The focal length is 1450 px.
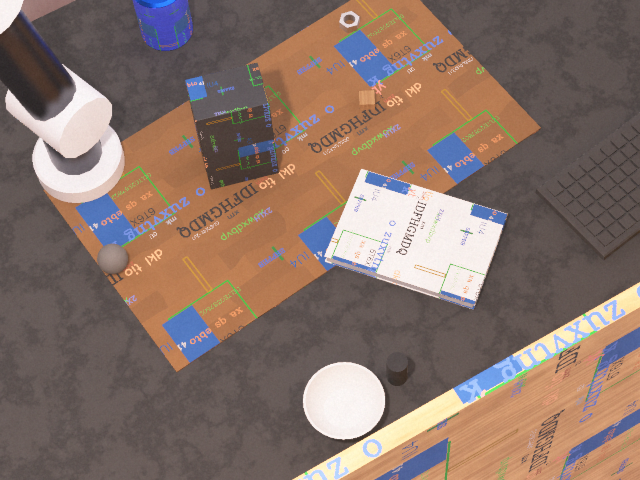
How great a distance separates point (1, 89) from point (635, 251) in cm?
90.0

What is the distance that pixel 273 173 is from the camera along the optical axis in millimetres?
1952

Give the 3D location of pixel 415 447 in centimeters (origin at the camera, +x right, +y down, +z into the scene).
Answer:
(8.4, 18.2, 127.7)

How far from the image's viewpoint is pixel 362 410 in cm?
179.4

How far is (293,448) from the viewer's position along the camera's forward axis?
1.779 meters

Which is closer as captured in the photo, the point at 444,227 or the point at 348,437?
the point at 348,437

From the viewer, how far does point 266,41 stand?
2.058 m

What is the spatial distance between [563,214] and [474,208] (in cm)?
11.6

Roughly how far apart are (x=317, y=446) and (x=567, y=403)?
17.25 inches

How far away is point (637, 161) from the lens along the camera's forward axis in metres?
1.923

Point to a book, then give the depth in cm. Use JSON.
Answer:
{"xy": [416, 238], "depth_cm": 188.3}

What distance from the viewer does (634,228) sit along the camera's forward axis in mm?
1881

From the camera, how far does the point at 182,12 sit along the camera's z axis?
6.564 feet

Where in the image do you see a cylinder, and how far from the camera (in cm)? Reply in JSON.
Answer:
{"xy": [397, 369], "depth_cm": 177.0}

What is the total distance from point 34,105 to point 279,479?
541 mm

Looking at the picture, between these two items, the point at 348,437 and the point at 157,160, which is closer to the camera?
the point at 348,437

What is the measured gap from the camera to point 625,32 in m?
2.038

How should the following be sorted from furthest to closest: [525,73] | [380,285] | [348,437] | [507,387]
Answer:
1. [525,73]
2. [380,285]
3. [348,437]
4. [507,387]

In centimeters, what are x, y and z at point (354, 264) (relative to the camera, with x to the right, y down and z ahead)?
(4.4, 3.2, 187.0)
